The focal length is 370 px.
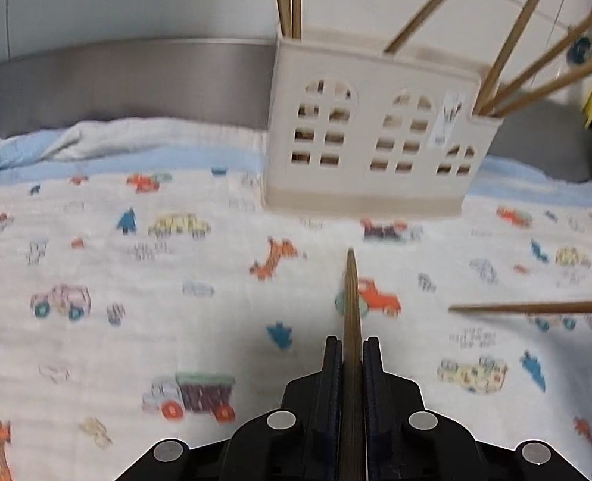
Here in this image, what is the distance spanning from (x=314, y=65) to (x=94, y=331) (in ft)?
0.72

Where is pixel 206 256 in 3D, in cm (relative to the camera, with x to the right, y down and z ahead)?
(-6.5, 1.1, 26.0)

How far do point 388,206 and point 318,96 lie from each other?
0.389 feet

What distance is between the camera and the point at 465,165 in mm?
294

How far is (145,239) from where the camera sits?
26.6 cm

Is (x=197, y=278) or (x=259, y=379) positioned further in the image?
(x=197, y=278)

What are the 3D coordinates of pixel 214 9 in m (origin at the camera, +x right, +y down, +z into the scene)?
(-0.091, -0.233, 0.314)

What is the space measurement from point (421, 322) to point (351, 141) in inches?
5.53

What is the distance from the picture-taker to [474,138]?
27.3 centimetres

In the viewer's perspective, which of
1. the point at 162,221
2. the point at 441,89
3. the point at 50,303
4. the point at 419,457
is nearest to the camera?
the point at 419,457

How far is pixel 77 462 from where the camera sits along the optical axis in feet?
0.46

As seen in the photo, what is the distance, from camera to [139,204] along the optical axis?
296 millimetres

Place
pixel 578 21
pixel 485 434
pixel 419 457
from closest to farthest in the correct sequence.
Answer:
pixel 419 457
pixel 485 434
pixel 578 21

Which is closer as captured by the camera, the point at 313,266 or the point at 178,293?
the point at 178,293

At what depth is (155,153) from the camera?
346 millimetres

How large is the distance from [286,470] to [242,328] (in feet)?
0.51

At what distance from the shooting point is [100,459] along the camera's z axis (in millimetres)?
146

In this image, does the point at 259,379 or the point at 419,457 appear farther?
the point at 259,379

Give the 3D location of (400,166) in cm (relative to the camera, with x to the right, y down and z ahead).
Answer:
(8.3, -6.0, 28.3)

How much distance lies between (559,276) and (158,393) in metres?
0.35

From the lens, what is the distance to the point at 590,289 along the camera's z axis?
27.4 centimetres

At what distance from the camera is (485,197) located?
0.37 meters
